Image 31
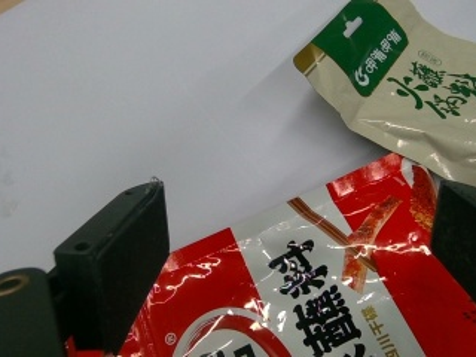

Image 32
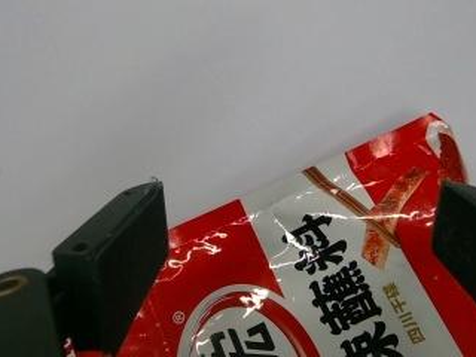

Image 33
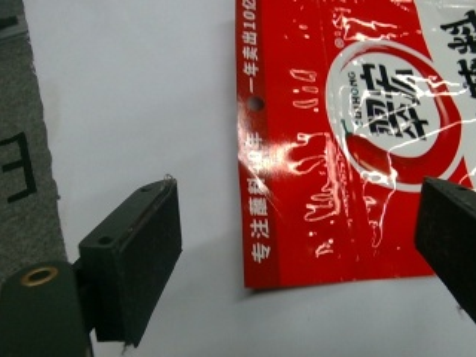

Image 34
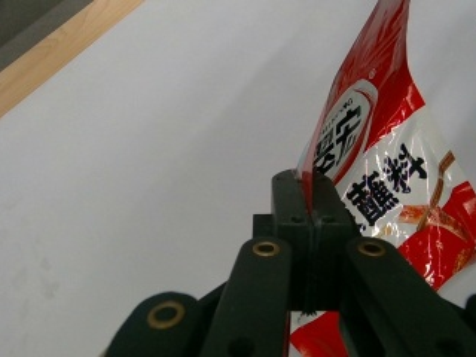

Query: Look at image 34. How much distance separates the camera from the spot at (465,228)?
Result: 186 millimetres.
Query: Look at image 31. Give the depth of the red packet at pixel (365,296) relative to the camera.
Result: 149 millimetres.
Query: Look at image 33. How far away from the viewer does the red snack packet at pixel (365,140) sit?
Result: 143 millimetres.
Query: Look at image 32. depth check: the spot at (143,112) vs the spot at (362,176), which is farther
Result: The spot at (143,112).
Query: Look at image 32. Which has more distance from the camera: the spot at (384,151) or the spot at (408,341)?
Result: The spot at (384,151).
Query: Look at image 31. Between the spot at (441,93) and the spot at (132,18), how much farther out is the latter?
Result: 86 millimetres.
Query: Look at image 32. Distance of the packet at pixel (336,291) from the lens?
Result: 145 millimetres.
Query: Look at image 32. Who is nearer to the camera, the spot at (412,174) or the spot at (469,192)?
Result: The spot at (469,192).
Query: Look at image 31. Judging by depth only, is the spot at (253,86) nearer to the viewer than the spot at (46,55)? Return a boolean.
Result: True
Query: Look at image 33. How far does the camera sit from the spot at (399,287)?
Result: 120 millimetres.
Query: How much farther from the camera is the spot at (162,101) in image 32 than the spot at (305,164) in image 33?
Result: 62 millimetres.
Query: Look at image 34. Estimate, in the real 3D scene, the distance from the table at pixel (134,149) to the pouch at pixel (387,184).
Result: 218 millimetres.
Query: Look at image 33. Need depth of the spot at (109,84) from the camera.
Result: 173 millimetres.
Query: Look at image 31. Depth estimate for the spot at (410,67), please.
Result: 205 millimetres.
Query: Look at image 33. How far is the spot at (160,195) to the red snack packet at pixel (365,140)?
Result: 99 millimetres.
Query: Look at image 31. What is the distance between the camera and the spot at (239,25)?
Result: 258 millimetres.
